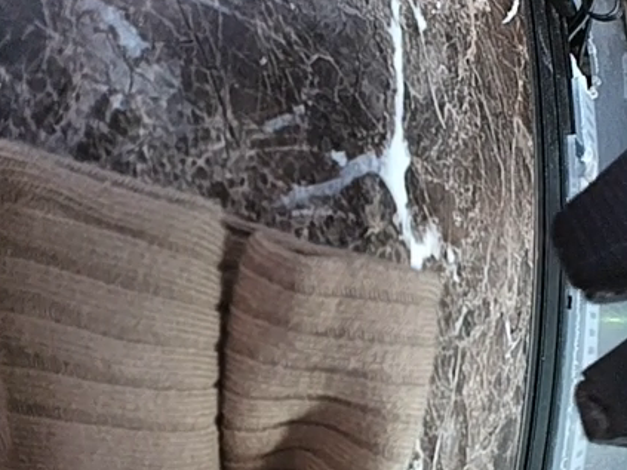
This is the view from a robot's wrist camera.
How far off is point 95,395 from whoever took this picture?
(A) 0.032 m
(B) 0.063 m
(B) 0.063 m

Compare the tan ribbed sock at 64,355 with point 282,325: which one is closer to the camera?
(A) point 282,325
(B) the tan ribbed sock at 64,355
(B) the tan ribbed sock at 64,355

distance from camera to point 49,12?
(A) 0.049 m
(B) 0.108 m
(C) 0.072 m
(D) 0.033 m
(C) 0.072 m

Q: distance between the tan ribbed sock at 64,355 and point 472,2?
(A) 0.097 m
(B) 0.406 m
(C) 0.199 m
(C) 0.199 m

